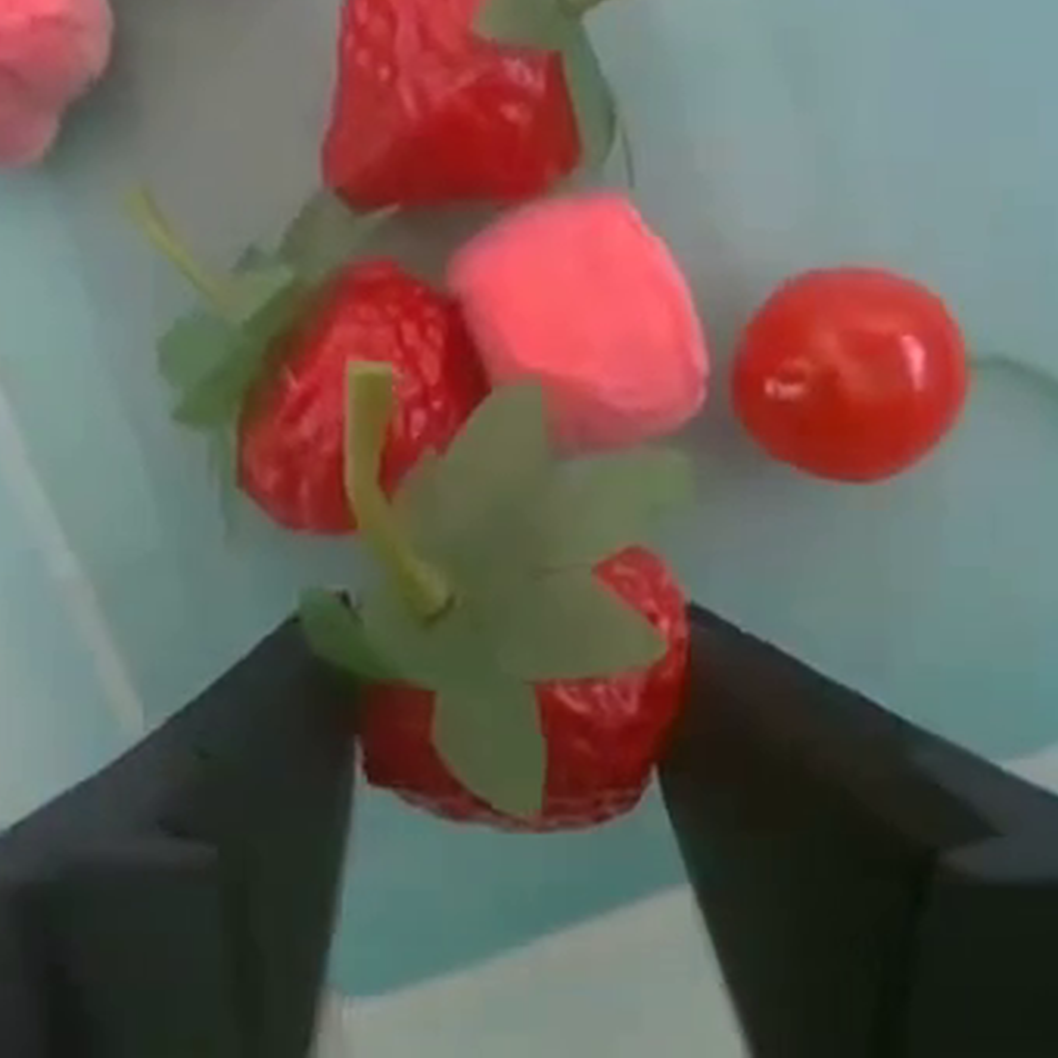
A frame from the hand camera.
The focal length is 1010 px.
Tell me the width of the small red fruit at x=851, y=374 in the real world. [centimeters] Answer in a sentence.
Edge to edge, the small red fruit at x=851, y=374 spans 2.6 cm.

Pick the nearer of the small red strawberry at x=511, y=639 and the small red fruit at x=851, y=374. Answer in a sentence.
Of the small red strawberry at x=511, y=639 and the small red fruit at x=851, y=374, the lower depth value goes to the small red strawberry.

